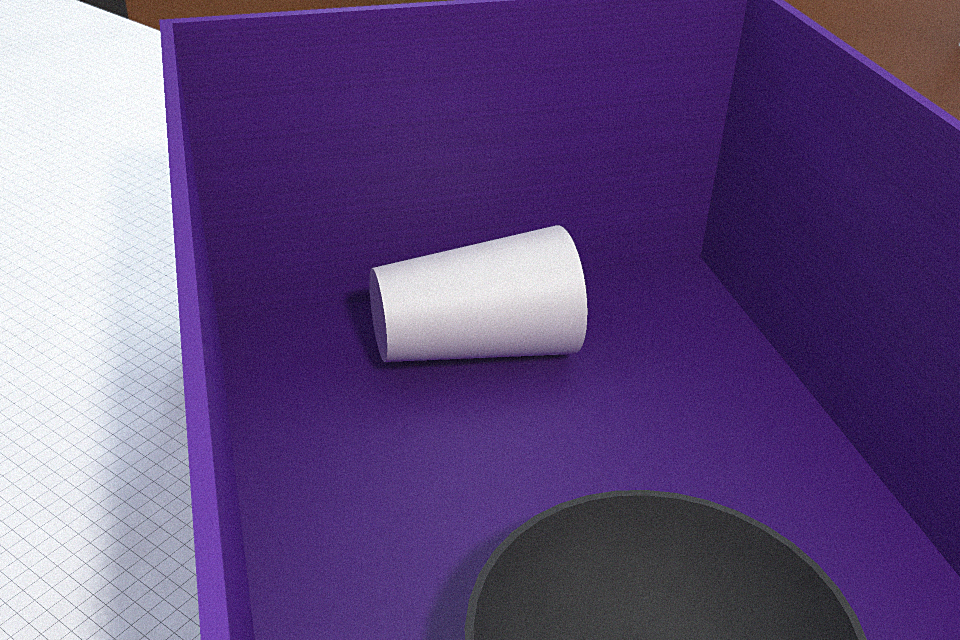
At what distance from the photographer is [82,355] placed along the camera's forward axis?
54.2cm

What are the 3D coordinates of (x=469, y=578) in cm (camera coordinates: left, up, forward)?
(0.4, -10.7, 42.6)

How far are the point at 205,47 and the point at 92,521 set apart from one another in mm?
220

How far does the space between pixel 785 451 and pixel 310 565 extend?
9.03 inches

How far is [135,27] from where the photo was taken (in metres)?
0.916

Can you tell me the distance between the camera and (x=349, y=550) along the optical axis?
17.18 inches

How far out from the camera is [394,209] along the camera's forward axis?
0.553 m

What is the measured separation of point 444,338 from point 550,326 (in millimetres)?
53

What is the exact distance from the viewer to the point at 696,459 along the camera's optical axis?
19.17 inches

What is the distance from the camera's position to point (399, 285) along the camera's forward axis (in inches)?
19.57

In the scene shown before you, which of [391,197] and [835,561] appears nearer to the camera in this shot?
[835,561]

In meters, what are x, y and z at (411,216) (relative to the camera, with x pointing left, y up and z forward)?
(0.037, 0.056, 0.559)

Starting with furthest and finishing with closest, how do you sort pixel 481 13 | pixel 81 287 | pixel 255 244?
pixel 81 287
pixel 255 244
pixel 481 13

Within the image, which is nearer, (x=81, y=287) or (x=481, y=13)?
(x=481, y=13)

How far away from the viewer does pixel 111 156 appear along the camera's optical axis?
0.720m

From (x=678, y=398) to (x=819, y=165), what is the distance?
0.436 feet

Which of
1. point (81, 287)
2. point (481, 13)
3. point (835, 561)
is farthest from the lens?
point (81, 287)

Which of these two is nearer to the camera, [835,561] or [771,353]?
[835,561]

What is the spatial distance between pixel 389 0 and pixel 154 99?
6.779 feet

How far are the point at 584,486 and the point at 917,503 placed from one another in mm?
146

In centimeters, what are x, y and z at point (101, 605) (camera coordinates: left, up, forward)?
(15.2, -11.5, 41.4)

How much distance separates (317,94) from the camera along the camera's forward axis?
1.653 ft

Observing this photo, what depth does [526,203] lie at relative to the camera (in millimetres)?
574
